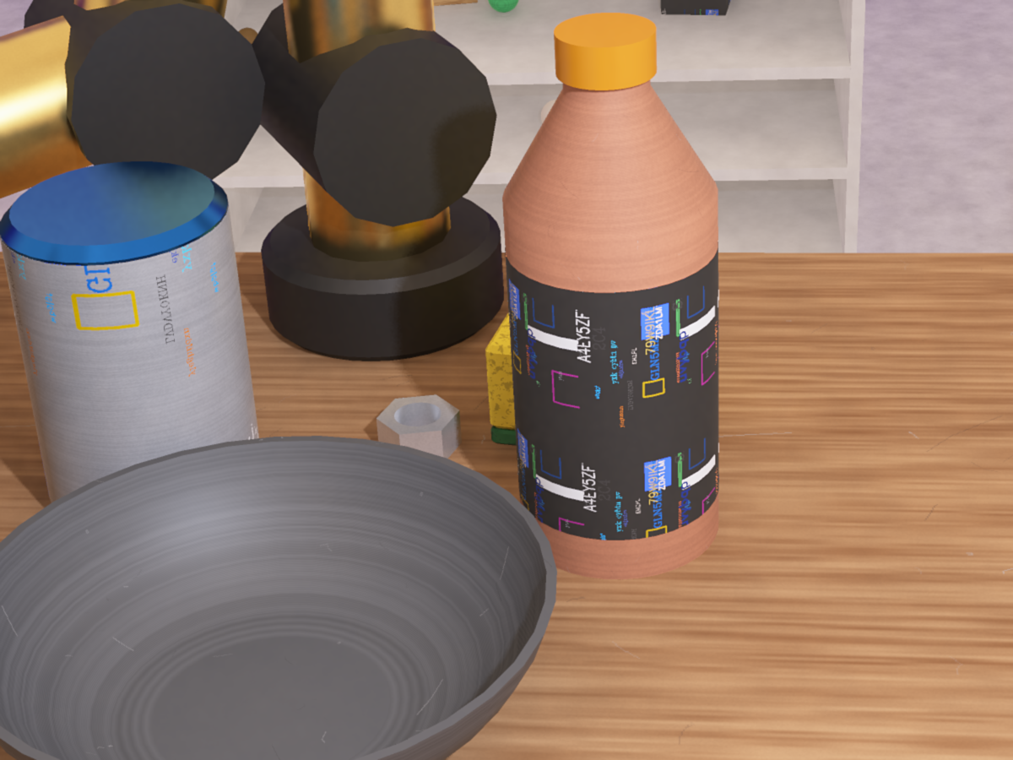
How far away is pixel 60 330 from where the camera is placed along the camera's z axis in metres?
0.647

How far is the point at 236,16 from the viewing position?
108.96 inches

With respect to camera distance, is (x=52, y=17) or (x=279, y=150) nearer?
(x=52, y=17)

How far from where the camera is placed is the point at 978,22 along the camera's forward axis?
380.1 centimetres

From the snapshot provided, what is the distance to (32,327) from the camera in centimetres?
65.4

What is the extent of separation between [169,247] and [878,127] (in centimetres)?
287.0

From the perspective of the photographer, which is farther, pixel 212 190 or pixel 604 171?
pixel 212 190

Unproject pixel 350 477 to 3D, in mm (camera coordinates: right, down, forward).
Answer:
(-49, 31, 648)

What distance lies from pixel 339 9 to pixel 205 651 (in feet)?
0.808

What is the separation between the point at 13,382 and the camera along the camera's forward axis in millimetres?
790

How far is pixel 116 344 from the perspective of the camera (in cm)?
64.6

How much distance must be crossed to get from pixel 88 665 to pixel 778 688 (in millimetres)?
205

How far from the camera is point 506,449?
72.6cm

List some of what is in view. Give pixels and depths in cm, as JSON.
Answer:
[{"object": "nut", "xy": [421, 425], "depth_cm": 73.6}, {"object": "bottle", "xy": [614, 314], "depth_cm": 60.6}]

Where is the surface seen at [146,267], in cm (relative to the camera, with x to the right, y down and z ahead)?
(-11.2, -3.5, 63.6)

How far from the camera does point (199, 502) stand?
0.647m

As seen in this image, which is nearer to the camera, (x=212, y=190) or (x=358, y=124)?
(x=212, y=190)

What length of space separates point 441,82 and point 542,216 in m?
0.162
